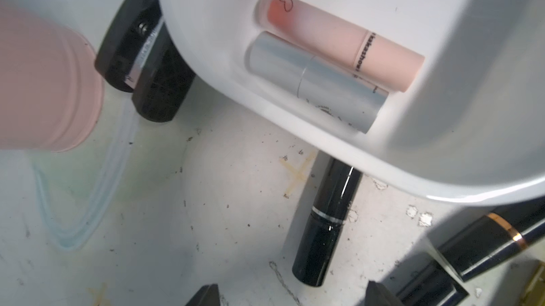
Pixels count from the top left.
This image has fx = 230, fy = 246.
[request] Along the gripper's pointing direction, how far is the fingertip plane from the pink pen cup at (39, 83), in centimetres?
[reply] 7.5 cm
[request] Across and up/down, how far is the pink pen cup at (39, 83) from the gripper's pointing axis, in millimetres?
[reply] Left: 147 mm, up: 66 mm
